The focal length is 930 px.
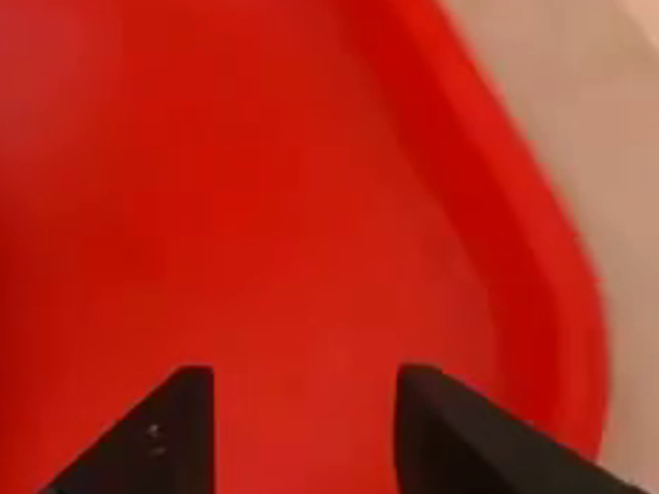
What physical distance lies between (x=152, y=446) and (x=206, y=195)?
0.158 meters

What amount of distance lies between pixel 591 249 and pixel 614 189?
0.049 ft

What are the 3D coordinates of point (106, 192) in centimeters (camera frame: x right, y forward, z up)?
(-5.9, 24.0, 1.4)

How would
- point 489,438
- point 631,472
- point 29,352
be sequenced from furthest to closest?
point 29,352
point 631,472
point 489,438

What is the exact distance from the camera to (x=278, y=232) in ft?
0.753

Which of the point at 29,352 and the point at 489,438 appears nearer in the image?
the point at 489,438

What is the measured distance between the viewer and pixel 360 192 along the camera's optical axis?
0.749ft

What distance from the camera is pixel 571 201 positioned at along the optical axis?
0.725ft

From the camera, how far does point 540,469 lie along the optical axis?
3.12 inches

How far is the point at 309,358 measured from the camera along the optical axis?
0.220m

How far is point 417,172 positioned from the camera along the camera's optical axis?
227 millimetres

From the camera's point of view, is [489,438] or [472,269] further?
[472,269]

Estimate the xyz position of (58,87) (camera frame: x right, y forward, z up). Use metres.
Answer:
(-0.076, 0.251, 0.044)

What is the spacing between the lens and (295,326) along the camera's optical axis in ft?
0.731

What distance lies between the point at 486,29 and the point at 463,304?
7.0 cm

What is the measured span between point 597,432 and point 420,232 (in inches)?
2.42

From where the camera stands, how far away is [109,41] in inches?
9.90

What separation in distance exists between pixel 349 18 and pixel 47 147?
88mm

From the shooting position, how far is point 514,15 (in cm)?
23.5

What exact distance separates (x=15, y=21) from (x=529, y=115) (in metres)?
0.145

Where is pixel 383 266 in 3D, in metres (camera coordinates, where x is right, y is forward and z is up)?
(0.012, 0.223, -0.005)

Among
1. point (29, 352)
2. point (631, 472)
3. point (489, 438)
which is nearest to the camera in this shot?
point (489, 438)
